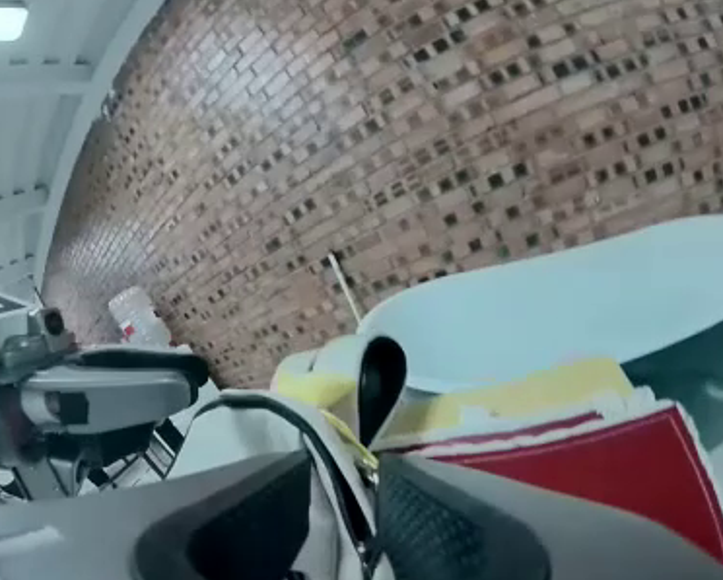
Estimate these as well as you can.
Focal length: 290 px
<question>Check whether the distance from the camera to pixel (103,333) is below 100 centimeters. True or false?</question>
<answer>false</answer>
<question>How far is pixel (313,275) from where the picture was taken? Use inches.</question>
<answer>50.6</answer>
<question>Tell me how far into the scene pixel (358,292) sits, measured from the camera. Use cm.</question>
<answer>124.9</answer>
